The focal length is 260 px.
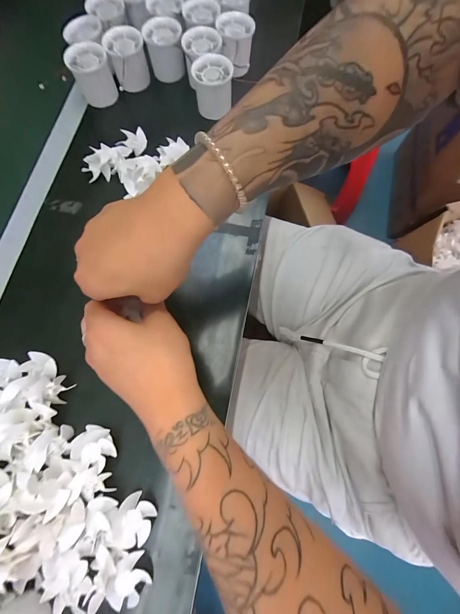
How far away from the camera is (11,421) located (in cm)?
25.8

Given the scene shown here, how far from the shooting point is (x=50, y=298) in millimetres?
352

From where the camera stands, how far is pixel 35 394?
0.877ft

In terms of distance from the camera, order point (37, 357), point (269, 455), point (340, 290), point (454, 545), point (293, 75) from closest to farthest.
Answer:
point (293, 75) → point (454, 545) → point (37, 357) → point (269, 455) → point (340, 290)

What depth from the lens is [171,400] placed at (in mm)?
184

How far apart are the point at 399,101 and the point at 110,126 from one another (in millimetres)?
475

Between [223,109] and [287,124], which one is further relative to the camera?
[223,109]

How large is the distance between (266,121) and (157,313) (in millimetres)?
163

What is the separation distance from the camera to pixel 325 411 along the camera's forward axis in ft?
1.163

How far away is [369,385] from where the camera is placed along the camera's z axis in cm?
31.8

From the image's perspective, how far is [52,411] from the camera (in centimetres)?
26.9

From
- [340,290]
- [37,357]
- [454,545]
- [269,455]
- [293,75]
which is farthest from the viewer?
[340,290]

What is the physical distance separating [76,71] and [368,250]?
0.503m

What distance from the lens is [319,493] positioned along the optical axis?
36.3 centimetres

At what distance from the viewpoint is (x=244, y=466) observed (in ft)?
0.586

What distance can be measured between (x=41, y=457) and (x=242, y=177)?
316 millimetres

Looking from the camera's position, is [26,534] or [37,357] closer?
[26,534]

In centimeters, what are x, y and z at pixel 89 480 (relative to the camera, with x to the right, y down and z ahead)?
(-13.7, 16.9, 25.4)

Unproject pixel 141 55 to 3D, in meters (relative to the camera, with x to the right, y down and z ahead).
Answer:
(-0.127, -0.359, 0.372)

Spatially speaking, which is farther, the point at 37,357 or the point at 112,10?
the point at 112,10

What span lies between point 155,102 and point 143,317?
0.417 m

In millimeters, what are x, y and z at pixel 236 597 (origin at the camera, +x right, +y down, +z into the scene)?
(4, 161, 145)

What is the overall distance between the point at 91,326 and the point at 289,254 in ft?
1.117
